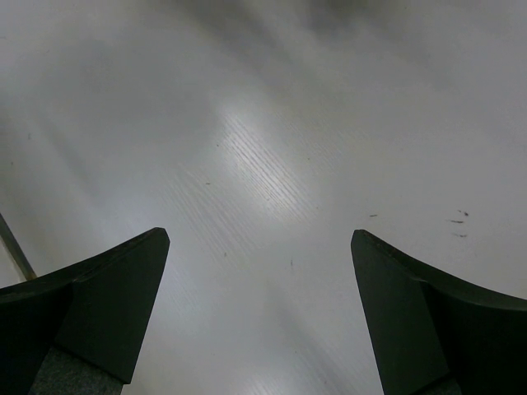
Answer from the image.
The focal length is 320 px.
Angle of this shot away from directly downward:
14 degrees
